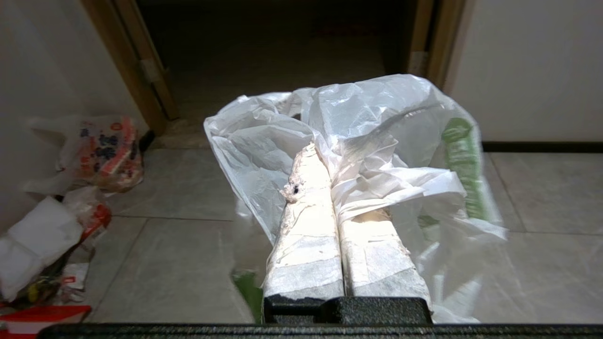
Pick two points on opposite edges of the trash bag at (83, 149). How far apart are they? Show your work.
Physical span ≈ 24.5 cm
Edges: (83, 117), (83, 185)
Span in pixels = 185 − 117 = 68 px
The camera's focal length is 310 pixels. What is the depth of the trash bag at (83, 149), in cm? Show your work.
Depth = focal length × physical span ÷ span in pixels = 310 × 24.5 ÷ 68 = 111.7 cm
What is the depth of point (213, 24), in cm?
242.1
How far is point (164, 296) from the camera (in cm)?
84.6
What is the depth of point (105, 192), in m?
1.130
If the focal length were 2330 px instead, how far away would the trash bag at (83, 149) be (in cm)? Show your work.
Depth = focal length × physical span ÷ span in pixels = 2330 × 24.5 ÷ 68 = 839.5 cm
